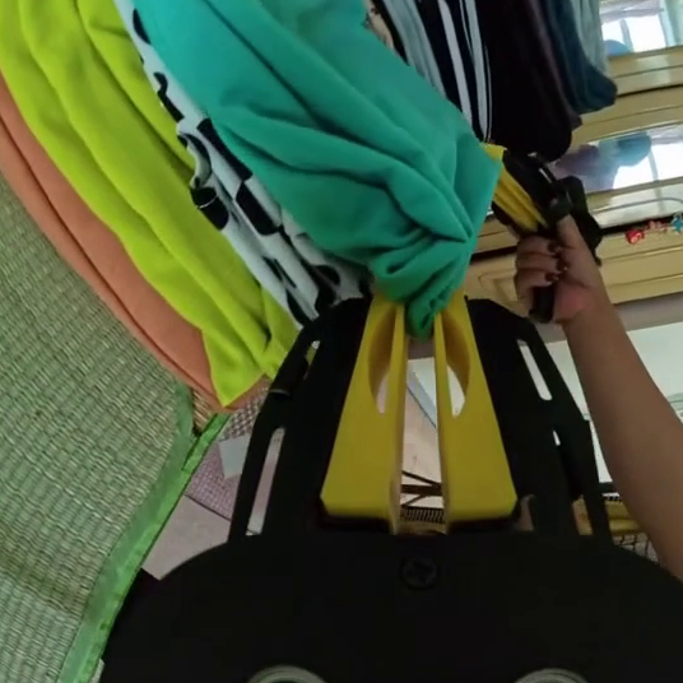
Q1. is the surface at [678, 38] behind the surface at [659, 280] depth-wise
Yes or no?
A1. no

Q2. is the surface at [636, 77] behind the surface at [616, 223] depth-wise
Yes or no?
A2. no

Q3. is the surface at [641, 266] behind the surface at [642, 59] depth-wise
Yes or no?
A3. yes

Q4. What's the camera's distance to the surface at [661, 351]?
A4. 135.3 centimetres

